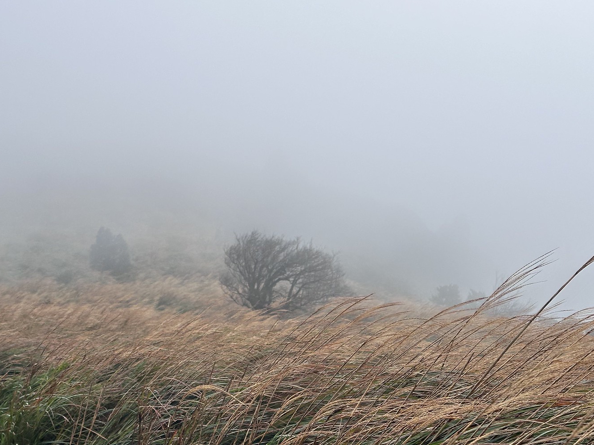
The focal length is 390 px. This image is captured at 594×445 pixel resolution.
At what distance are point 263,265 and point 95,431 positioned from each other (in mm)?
9950

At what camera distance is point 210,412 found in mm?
1704

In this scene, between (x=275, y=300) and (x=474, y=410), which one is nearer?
(x=474, y=410)

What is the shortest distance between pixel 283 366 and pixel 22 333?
3416 mm

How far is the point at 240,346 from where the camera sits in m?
2.78

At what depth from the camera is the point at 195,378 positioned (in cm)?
217

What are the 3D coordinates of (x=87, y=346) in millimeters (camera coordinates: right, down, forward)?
(-1633, 979, 3077)

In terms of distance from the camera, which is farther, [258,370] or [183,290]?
[183,290]

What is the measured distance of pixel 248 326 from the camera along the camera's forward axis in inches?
146

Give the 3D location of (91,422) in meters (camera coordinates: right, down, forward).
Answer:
(-1.06, 1.04, 2.02)

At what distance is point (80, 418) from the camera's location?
6.74 feet

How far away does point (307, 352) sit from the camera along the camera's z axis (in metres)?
2.04

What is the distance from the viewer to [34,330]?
421 centimetres

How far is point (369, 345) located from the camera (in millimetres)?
2390

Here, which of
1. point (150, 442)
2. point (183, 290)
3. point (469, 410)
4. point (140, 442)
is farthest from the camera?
point (183, 290)

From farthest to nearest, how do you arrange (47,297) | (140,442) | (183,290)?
(183,290) > (47,297) > (140,442)

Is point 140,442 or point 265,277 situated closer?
point 140,442

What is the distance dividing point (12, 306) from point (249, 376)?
5557 millimetres

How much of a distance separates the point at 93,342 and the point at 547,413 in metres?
3.23

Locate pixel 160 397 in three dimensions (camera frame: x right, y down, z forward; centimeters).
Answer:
(-71, 91, 202)

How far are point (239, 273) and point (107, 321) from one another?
301 inches

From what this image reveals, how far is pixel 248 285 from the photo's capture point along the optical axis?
12.0m

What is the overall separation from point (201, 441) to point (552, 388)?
1.32 m
